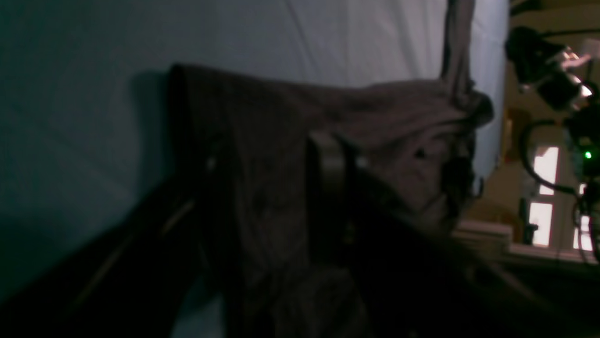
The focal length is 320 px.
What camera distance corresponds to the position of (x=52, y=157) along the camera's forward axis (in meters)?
0.10

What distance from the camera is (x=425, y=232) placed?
71mm

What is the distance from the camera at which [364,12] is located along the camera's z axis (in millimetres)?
267

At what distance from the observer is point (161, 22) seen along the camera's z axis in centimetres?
12.5

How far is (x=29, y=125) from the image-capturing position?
0.300 ft

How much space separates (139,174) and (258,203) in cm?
6.0

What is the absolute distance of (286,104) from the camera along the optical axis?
175 mm

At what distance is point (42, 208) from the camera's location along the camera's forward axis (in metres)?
0.09

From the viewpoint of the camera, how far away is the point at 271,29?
7.04 inches

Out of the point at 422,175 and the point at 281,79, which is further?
the point at 422,175

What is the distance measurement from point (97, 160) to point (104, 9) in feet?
0.17

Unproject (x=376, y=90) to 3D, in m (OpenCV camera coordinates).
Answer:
(0.066, -0.069, 0.285)

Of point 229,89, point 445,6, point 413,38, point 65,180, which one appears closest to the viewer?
point 65,180

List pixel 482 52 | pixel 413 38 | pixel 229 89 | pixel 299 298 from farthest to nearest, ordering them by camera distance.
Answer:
pixel 482 52, pixel 413 38, pixel 299 298, pixel 229 89

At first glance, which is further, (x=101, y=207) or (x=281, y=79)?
(x=281, y=79)

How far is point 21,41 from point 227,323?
0.14 meters

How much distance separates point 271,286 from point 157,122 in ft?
0.34

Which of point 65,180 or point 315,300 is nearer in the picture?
point 65,180

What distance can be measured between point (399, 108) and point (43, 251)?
11.85 inches

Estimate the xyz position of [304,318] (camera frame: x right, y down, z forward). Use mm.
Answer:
(3, 92, 192)

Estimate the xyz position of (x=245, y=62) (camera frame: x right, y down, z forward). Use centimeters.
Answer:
(-2.9, -5.4, 16.3)

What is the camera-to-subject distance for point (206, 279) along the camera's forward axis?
14.7 centimetres

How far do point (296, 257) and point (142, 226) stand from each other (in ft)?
0.42
